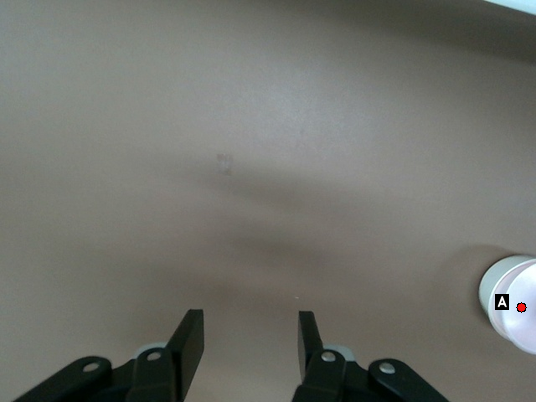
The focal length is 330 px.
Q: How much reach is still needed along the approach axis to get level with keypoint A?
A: approximately 254 millimetres
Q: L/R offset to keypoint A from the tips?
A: 341 millimetres right
